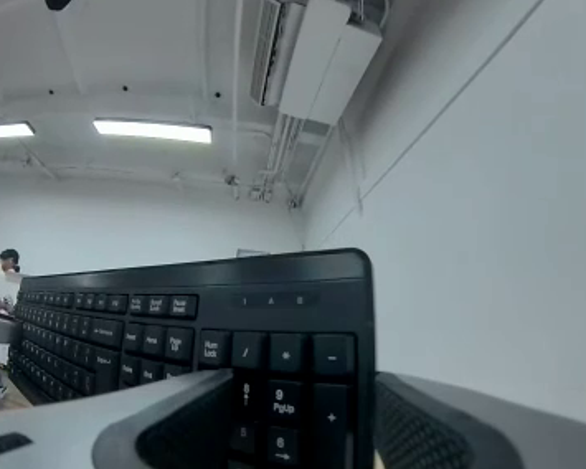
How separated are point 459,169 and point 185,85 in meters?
2.491

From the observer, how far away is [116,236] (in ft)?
9.687

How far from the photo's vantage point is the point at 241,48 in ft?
6.118

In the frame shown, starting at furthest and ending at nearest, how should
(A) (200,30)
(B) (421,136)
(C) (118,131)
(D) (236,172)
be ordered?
(D) (236,172), (C) (118,131), (A) (200,30), (B) (421,136)

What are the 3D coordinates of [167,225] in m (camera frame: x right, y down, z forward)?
(-1.677, -0.136, 3.148)

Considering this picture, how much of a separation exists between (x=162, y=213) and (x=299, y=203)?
189.8cm

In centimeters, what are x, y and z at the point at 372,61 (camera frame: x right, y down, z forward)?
(63.9, -143.1, 179.5)

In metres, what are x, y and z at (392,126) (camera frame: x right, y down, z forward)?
(0.621, -0.692, 1.459)

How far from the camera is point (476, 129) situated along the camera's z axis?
2.653 feet

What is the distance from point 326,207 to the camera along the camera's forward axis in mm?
2590

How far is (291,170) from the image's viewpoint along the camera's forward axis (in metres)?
3.088

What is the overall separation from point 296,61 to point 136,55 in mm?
1615

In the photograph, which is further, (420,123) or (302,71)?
(302,71)

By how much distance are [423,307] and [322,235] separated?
5.347ft

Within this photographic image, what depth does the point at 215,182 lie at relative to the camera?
3.216 meters

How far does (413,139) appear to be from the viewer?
1.227m

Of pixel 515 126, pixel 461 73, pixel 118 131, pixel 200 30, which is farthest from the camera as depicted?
pixel 118 131

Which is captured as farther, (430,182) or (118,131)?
(118,131)

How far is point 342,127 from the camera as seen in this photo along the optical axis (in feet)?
6.933

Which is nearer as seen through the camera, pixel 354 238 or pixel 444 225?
pixel 444 225

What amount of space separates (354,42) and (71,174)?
161.07 inches

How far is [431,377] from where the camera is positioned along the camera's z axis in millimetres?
840

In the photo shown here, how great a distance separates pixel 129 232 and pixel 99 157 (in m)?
1.113
